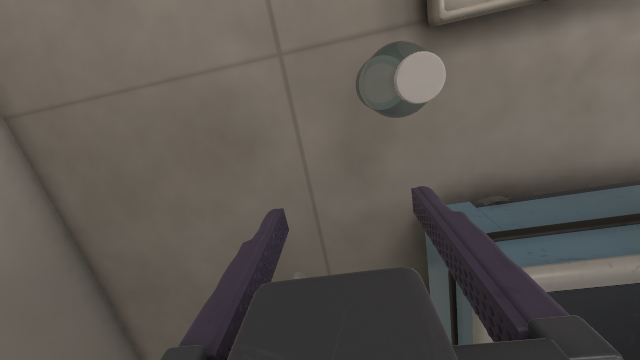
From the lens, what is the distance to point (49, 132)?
1.476 feet

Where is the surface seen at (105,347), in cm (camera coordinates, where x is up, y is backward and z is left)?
(-35.7, -55.2, 45.7)

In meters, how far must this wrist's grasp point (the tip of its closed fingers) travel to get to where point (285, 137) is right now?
0.283

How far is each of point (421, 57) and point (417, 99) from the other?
0.030m

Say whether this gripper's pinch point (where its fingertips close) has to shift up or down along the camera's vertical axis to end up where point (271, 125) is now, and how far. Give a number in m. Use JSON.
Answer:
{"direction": "up", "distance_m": 0.108}

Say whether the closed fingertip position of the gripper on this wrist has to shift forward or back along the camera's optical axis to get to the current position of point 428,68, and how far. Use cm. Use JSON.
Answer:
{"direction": "forward", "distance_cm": 3.0}

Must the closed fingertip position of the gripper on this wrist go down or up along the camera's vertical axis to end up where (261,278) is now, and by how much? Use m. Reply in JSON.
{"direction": "down", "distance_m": 0.025}

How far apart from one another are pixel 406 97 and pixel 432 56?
0.110ft

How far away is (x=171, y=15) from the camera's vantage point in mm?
377

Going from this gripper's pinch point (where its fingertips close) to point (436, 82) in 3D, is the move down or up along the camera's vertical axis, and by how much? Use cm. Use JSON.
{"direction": "up", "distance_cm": 9.4}

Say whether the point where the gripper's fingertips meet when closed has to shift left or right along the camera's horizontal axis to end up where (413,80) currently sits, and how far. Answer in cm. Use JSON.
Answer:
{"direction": "right", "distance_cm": 5.5}

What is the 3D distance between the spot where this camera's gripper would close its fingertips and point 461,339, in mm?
282

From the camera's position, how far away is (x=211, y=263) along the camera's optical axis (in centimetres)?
51.9

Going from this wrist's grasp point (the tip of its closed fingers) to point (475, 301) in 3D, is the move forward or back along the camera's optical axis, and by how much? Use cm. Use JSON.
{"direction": "back", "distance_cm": 8.0}

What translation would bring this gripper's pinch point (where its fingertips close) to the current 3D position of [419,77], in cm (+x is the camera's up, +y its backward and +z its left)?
(9.8, -3.3, -5.9)

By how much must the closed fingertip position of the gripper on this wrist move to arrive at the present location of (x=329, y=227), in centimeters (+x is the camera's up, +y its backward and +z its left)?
(-6.8, -30.8, 0.0)

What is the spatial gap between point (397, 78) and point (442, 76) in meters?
0.034

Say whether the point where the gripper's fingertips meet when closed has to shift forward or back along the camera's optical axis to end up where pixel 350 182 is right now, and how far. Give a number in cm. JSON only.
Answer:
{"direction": "forward", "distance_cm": 27.6}

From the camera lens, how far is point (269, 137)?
0.426 meters

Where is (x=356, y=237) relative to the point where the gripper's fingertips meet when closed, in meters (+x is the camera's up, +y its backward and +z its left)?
(-0.087, -0.311, -0.050)
